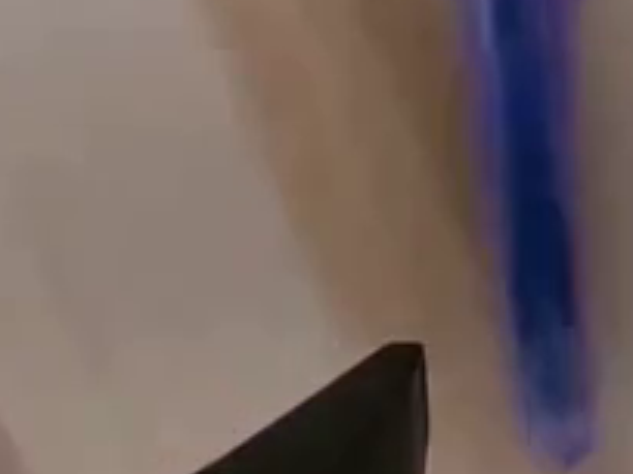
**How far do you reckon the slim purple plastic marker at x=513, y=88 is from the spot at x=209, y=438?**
0.064 m

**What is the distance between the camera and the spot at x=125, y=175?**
0.131 m

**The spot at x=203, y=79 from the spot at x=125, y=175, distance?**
0.016 m

